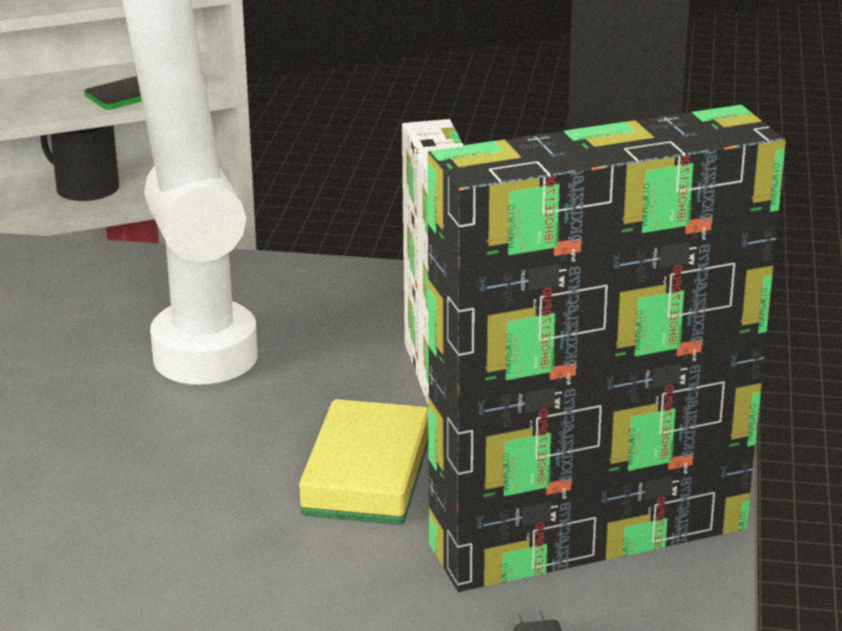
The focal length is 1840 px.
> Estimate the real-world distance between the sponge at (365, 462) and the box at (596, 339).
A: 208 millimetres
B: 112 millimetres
A
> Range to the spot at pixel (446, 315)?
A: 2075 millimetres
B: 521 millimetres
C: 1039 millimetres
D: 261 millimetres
C
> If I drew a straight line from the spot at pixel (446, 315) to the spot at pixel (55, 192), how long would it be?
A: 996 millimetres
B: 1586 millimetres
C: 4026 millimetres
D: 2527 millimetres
B
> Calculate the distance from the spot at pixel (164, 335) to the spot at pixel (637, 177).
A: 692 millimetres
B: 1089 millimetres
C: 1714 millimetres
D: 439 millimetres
D
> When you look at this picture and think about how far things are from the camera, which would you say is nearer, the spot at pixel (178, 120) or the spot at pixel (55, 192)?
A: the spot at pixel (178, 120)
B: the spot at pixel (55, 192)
A
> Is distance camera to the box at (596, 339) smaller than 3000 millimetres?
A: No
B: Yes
B
